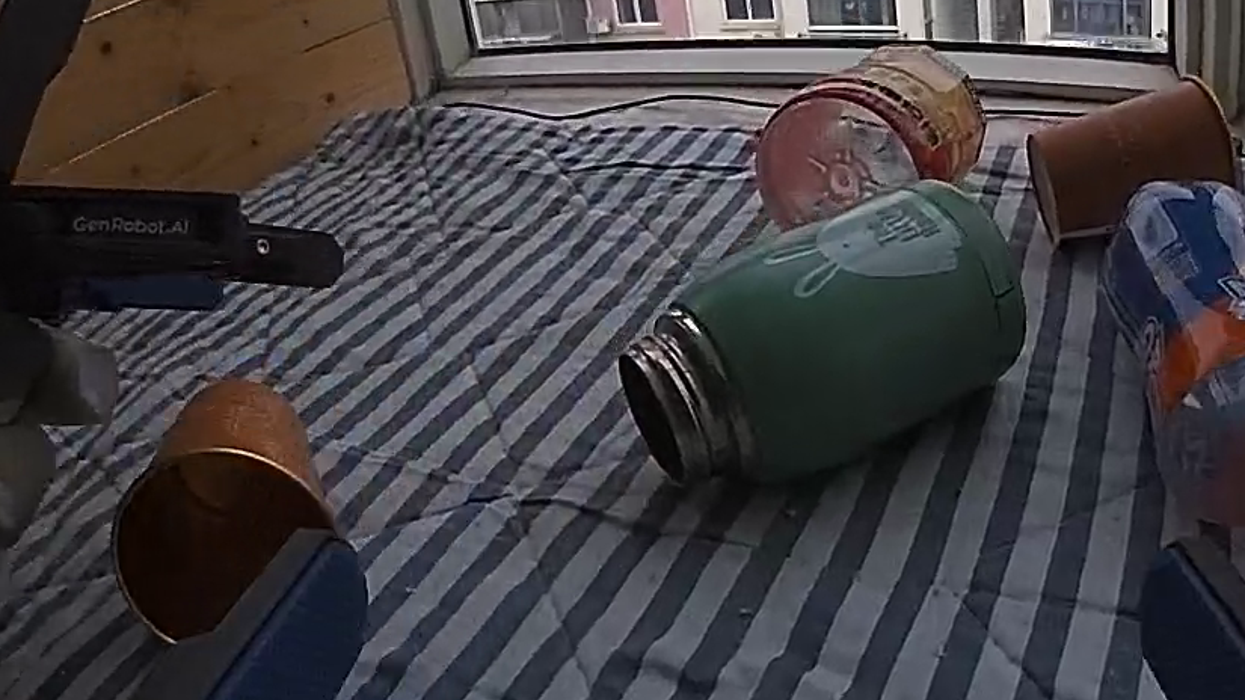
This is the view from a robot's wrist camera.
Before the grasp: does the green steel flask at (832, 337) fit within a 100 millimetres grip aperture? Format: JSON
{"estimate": true}
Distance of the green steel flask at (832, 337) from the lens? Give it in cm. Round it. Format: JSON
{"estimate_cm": 27}
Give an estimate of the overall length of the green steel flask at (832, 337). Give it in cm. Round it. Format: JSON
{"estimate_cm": 13}
